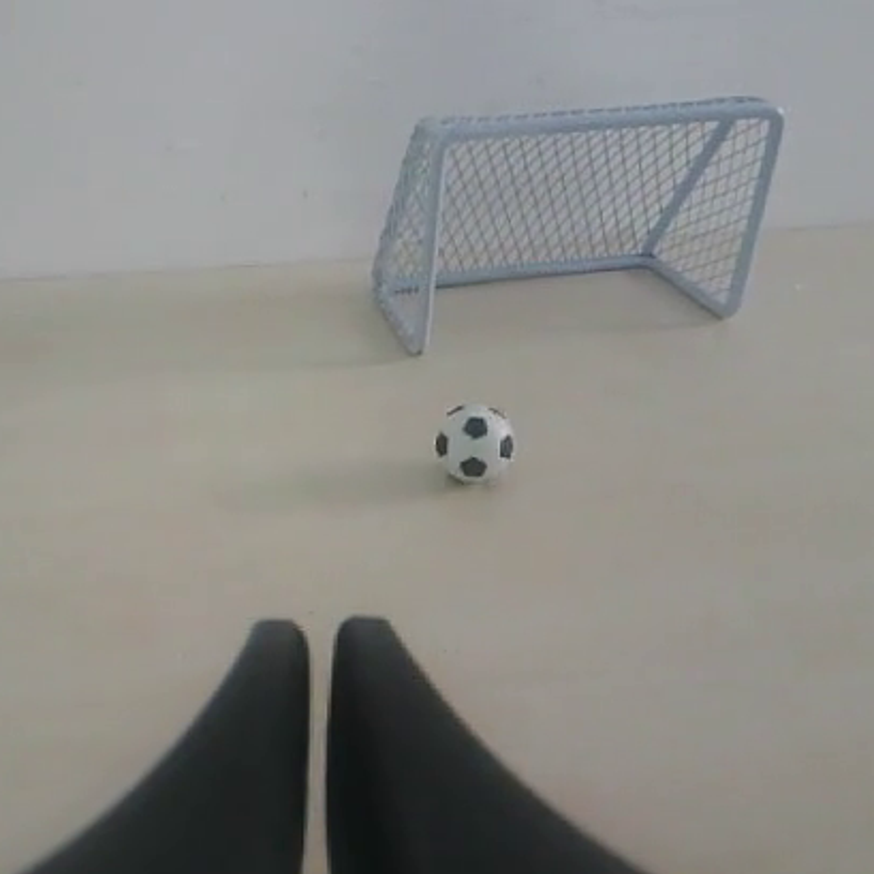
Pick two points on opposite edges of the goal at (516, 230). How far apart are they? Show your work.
True size ≈ 21.5 cm
Edge pixels: (379, 240), (763, 214)
Size in the image = sqrt((763 - 379)^2 + (240 - 214)^2) = 385 px
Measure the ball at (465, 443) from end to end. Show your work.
True size ≈ 3.7 cm
Edge pixels: (434, 443), (516, 443)
Size in the image = 516 - 434 = 82 px
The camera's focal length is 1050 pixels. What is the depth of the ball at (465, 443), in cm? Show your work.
Distance = focal length * true size / size in the image = 1050 * 3.7 / 82 = 47.4 cm
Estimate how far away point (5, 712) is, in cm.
36.0
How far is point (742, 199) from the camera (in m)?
0.656
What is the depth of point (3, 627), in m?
0.396
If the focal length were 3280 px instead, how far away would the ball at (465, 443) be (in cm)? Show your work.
Distance = focal length * true size / size in the image = 3280 * 3.7 / 82 = 148.0 cm
